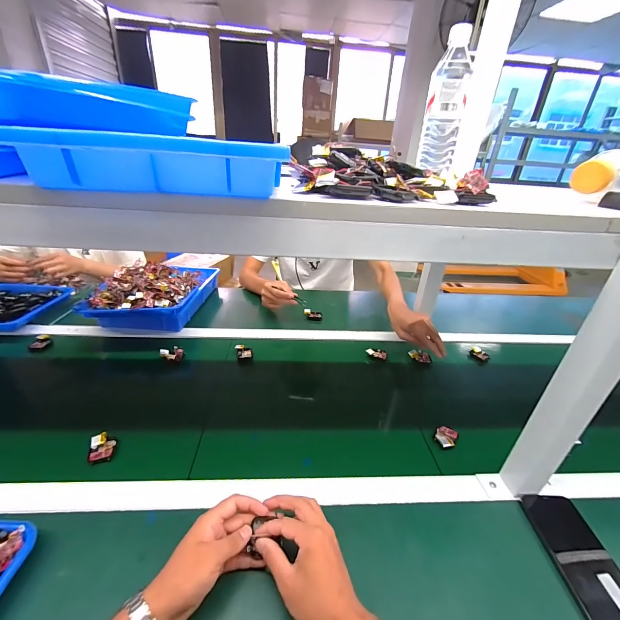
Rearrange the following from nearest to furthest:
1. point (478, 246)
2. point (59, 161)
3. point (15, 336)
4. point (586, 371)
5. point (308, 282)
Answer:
point (59, 161) < point (478, 246) < point (586, 371) < point (15, 336) < point (308, 282)

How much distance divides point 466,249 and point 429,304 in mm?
484

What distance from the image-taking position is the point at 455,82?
1.553 ft

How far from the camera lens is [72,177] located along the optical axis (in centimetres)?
23.9

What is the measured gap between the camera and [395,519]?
1.384 feet

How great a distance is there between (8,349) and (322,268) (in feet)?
2.945

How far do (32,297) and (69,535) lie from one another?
2.257 feet

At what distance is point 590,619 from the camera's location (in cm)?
33.8

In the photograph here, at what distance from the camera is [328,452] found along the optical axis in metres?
0.579

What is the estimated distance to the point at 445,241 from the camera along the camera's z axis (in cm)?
31.2

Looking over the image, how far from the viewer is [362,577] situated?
385mm

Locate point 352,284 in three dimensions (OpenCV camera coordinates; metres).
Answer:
(0.174, -0.103, 1.242)

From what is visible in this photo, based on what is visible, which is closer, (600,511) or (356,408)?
(600,511)

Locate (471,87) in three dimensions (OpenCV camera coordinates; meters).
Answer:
(0.320, -0.439, 0.595)

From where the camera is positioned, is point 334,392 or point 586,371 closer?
point 586,371

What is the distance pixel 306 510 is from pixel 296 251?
0.307m

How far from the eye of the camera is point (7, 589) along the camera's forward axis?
323 millimetres

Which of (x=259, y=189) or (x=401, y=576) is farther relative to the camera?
(x=401, y=576)

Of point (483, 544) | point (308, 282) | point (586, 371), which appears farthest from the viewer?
point (308, 282)

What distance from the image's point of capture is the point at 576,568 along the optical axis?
0.378m

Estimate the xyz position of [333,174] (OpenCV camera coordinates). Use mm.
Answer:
(24, -142, 316)

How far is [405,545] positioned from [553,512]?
0.753 ft

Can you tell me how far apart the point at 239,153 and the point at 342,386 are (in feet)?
3.465
